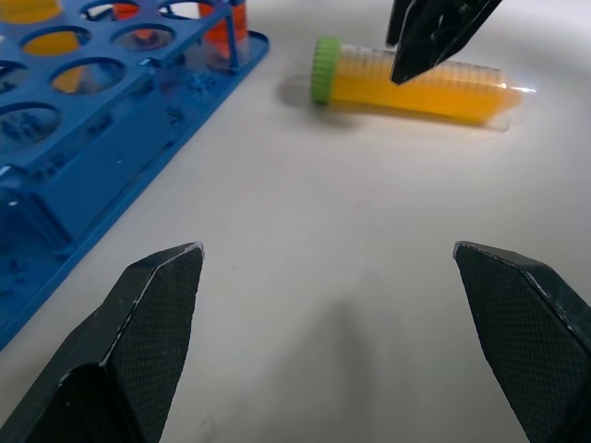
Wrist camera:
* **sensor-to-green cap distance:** 188 mm
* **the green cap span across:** 12 mm
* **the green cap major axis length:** 34 mm
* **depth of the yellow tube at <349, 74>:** 191 mm
